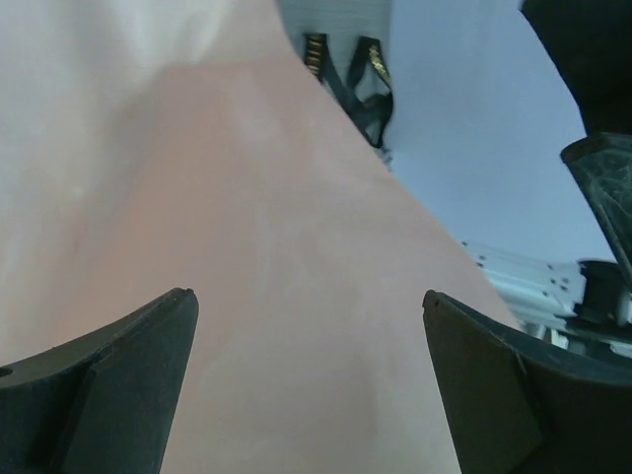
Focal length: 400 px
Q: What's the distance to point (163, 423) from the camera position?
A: 11.6cm.
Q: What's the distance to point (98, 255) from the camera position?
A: 25.5cm.
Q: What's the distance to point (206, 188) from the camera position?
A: 32.6cm.
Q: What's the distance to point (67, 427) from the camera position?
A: 7.1cm.
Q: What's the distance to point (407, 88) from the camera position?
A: 74.4cm.
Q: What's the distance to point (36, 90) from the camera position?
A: 20.4cm.
